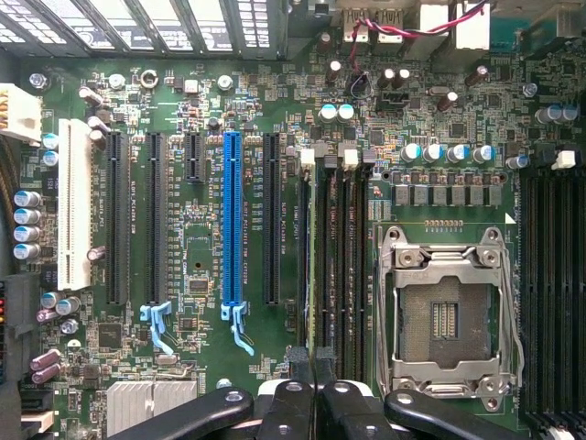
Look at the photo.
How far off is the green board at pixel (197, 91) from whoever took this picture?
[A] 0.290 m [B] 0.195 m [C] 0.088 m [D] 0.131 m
B
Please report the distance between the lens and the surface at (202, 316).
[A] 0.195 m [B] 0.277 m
A
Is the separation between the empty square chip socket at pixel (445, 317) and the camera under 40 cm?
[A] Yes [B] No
A
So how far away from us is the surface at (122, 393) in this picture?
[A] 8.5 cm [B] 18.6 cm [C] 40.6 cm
B
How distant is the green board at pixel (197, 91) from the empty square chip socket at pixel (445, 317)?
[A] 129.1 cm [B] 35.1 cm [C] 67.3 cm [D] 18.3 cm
D
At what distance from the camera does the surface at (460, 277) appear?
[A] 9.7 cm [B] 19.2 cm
B
